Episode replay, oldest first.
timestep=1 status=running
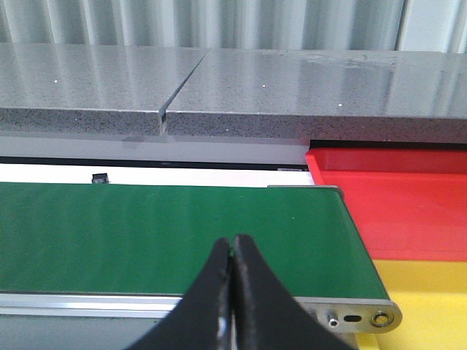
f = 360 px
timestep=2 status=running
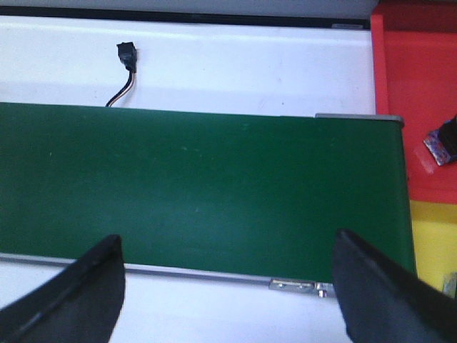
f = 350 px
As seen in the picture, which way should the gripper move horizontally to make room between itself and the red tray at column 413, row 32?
Left
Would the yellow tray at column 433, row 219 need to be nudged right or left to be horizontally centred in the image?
Left
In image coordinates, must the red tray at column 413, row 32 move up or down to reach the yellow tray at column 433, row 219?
Down
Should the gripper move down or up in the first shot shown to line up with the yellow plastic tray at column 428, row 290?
Down
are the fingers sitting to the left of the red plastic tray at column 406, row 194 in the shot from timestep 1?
Yep
